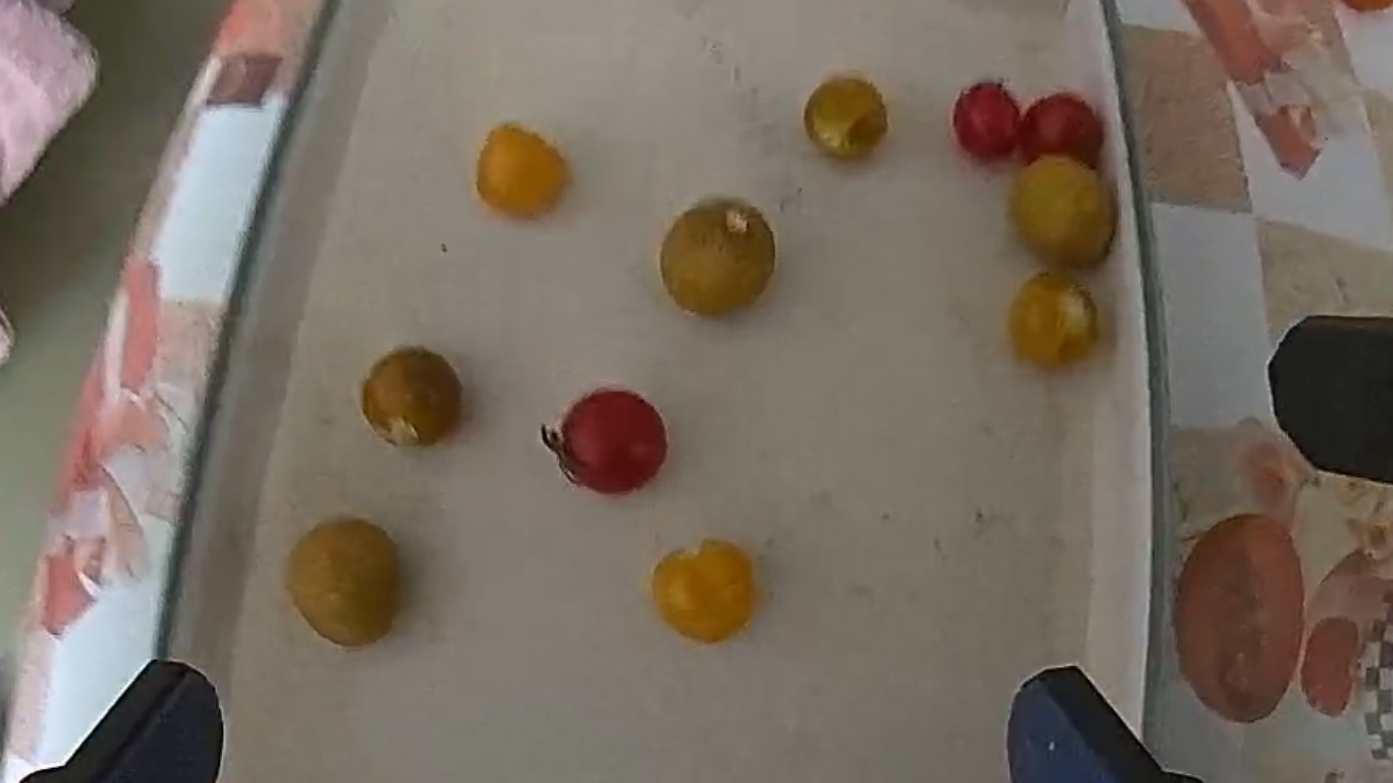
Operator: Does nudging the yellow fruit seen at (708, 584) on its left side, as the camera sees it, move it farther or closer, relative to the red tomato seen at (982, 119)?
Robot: Closer.
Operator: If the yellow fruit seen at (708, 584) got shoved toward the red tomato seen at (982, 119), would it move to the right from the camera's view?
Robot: Yes.
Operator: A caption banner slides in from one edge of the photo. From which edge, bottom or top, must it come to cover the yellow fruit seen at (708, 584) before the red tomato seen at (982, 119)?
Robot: Bottom.
